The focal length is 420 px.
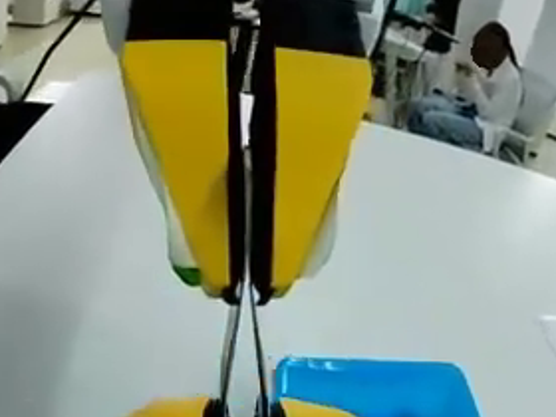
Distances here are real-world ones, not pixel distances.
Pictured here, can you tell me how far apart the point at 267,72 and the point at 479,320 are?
0.362m

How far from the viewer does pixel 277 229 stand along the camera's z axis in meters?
0.078

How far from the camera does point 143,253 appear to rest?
319 millimetres

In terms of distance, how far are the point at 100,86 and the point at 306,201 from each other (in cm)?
59.0

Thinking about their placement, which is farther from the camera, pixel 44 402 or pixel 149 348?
pixel 149 348

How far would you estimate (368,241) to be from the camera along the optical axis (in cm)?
42.0

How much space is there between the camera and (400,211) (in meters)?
0.490

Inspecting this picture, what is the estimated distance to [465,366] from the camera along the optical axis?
1.007 ft

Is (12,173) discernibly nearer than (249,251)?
No

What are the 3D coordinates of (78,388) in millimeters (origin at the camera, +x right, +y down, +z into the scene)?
(-115, 106, 209)

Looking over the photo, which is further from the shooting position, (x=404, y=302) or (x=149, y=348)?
(x=404, y=302)

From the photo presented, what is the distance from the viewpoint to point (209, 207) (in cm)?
7.9

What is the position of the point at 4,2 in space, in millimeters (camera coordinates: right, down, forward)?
(-2175, -1689, 2572)

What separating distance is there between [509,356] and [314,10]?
36.0 centimetres

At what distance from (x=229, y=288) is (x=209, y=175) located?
0.022 meters

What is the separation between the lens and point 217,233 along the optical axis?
78mm

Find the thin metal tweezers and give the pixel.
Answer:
(259,362)

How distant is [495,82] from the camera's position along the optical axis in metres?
1.997
